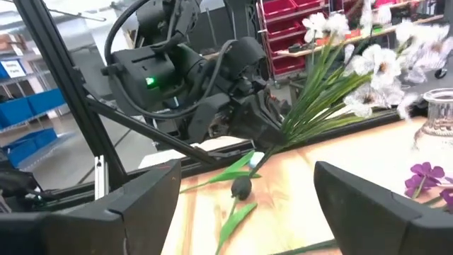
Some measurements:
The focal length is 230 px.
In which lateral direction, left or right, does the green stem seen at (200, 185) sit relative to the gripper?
Should be left.
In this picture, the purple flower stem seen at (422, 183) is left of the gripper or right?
right
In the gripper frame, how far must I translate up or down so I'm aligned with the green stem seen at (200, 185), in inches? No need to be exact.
For the arm to point straight at the green stem seen at (200, 185), its up/down shift in the gripper frame is 9 in down.
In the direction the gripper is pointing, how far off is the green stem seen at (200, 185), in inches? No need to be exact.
About 13 in, forward only.
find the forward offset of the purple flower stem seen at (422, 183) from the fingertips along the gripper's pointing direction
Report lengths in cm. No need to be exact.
Approximately 18 cm.
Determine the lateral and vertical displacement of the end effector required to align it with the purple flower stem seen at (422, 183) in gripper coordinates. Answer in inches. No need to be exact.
Move the gripper 10 in right and 5 in down.
